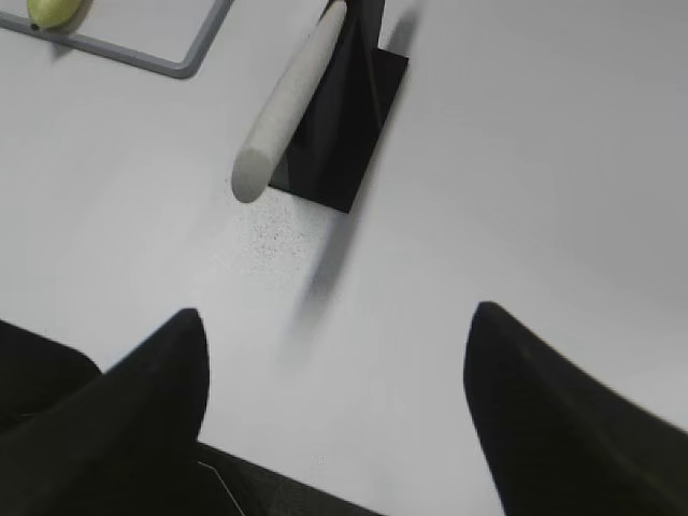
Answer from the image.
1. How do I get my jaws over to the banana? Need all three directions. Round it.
22 cm to the left, then 6 cm up, then 36 cm forward.
